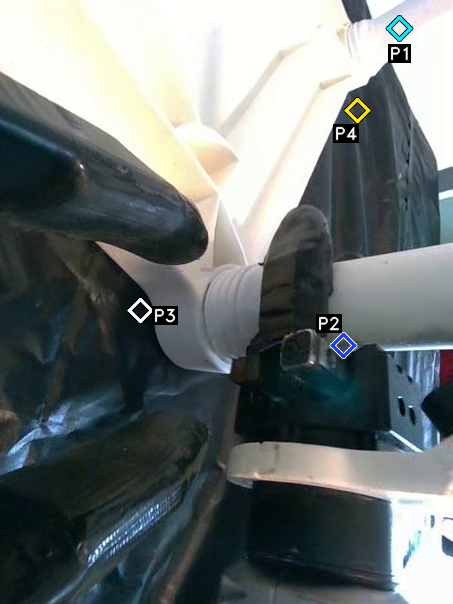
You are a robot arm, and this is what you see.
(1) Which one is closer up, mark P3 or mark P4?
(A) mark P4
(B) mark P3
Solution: (B)
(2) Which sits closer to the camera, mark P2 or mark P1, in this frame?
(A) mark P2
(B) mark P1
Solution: (A)
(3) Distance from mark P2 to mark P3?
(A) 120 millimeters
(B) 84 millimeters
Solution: (B)
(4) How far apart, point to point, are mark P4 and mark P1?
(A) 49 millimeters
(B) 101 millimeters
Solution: (B)
